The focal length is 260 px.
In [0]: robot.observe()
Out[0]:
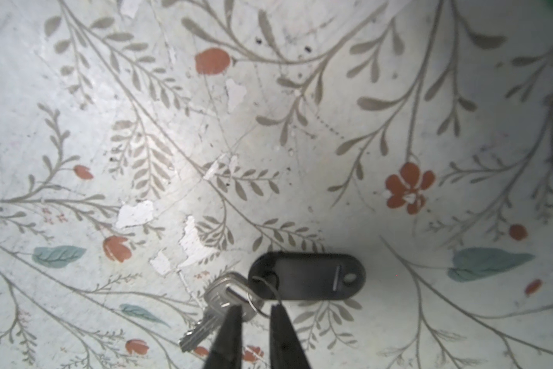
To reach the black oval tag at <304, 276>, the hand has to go right.
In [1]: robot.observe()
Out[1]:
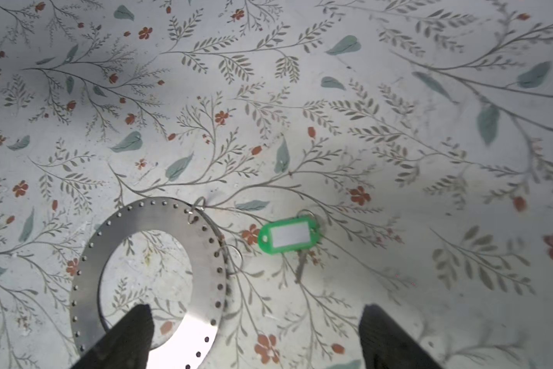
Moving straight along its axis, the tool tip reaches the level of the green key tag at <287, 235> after 3.8 inches.
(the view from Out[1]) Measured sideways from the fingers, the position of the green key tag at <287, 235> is 1.0 inches to the right.
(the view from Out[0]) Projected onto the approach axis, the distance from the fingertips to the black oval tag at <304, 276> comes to 0.6 inches.
